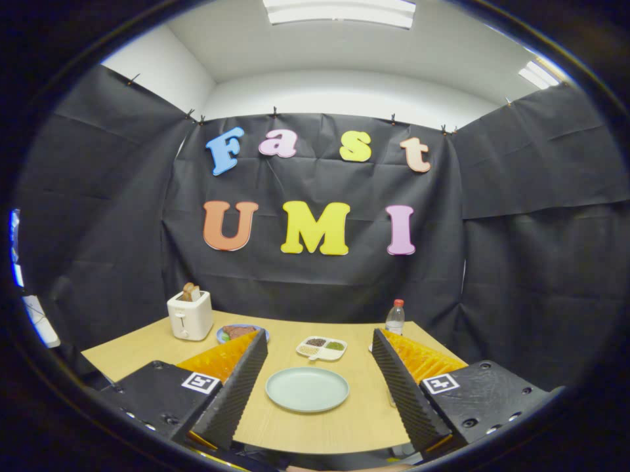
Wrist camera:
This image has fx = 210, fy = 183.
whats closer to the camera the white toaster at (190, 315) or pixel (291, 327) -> The white toaster at (190, 315)
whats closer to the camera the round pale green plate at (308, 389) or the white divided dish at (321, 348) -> The round pale green plate
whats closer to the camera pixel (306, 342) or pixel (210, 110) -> Pixel (306, 342)
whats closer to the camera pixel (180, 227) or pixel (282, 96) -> Pixel (180, 227)
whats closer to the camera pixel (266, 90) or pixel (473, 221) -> Pixel (473, 221)
